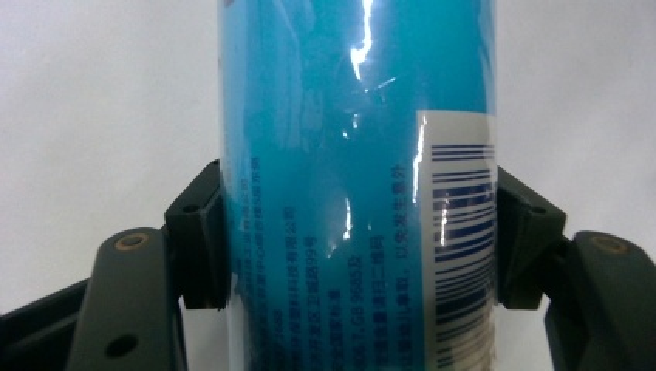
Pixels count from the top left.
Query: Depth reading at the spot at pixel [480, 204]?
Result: 7.1 cm
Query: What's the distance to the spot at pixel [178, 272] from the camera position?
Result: 7.8 cm
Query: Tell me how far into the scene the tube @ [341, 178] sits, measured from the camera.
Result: 6.4 cm
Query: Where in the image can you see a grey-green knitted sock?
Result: grey-green knitted sock not visible
